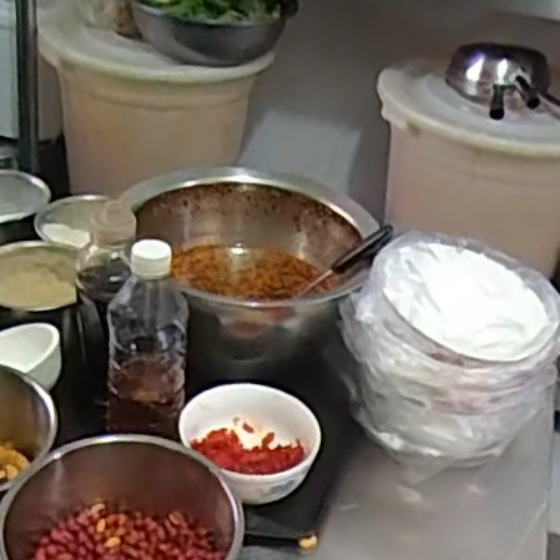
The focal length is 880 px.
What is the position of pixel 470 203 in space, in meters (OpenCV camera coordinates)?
(0.350, -0.141, 1.614)

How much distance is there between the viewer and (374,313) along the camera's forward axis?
79.5 centimetres

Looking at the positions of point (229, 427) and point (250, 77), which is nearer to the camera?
point (229, 427)

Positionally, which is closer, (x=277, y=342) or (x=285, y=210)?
(x=277, y=342)

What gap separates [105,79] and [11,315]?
930 mm

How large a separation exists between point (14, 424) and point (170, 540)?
0.653 ft

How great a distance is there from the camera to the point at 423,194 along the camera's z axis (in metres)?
1.607

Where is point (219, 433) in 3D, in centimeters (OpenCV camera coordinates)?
(-5.7, 14.4, 81.9)

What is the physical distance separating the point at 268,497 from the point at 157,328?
171 millimetres

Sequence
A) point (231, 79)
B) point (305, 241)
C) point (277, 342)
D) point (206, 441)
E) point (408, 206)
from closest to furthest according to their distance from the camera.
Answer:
point (206, 441), point (277, 342), point (305, 241), point (408, 206), point (231, 79)

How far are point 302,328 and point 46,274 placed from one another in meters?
0.305

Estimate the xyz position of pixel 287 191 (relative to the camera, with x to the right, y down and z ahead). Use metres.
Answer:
(0.008, -0.102, 1.010)

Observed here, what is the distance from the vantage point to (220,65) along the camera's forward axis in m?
1.749

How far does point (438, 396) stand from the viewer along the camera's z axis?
780 mm

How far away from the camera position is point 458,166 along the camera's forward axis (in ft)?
5.332

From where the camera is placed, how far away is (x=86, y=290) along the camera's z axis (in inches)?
30.36

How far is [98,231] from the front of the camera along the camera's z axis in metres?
0.754

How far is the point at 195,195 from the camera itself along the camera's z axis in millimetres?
1003

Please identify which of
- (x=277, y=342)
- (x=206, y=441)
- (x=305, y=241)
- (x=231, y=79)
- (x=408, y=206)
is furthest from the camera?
(x=231, y=79)

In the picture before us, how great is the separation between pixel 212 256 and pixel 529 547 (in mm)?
483

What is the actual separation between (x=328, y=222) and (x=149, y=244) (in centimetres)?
34.0

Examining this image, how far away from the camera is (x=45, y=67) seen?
1821 mm

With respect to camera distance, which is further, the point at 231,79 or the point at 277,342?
the point at 231,79
